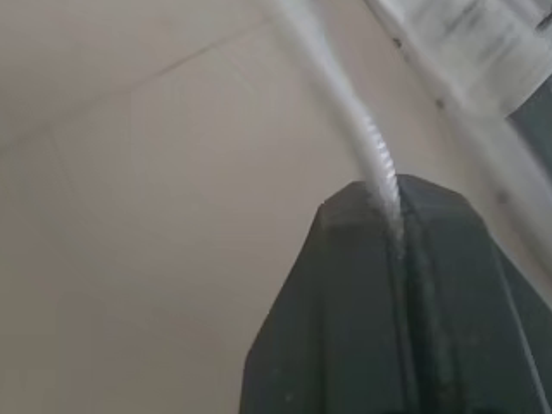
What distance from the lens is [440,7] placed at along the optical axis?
305 mm

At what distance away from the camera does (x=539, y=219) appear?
0.309 meters

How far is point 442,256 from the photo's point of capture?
0.229 ft

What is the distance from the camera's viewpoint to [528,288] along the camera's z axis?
6.9 centimetres

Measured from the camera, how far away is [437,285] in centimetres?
6.6

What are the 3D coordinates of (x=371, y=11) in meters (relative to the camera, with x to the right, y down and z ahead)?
(0.047, -0.096, 0.326)

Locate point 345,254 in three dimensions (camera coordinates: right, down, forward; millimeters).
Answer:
(7, 5, 72)

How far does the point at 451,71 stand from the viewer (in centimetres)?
31.1

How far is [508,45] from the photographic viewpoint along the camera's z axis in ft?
0.970

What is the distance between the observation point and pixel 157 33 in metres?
0.190

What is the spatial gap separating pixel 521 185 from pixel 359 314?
10.52 inches

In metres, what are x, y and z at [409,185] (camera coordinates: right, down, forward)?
(0.017, -0.003, 0.086)

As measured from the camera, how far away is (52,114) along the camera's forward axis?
16.6 centimetres
